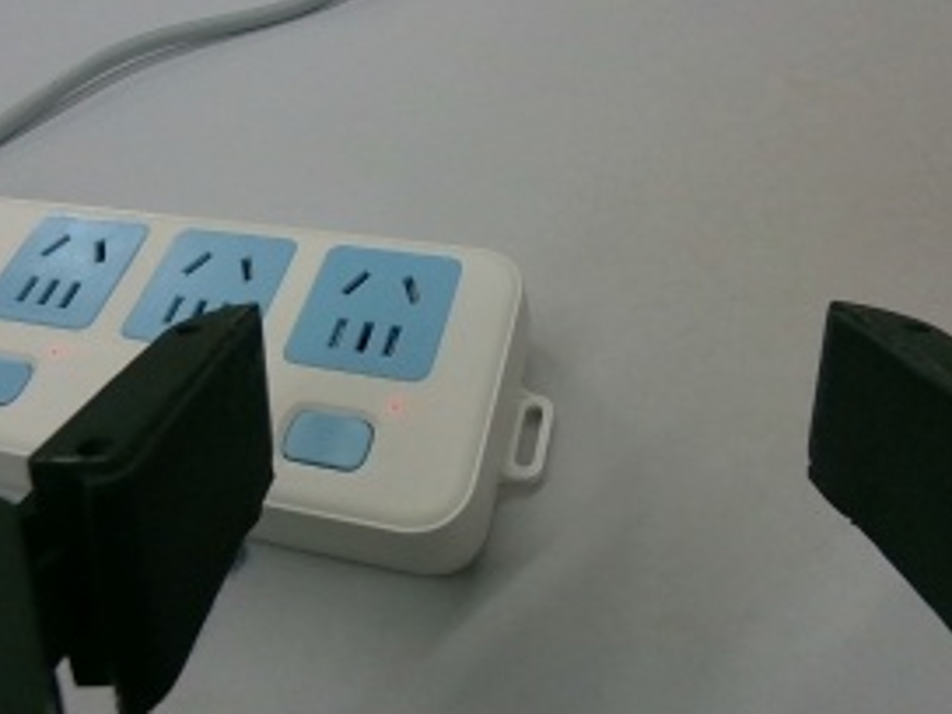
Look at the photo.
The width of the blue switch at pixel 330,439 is 1.1 cm.
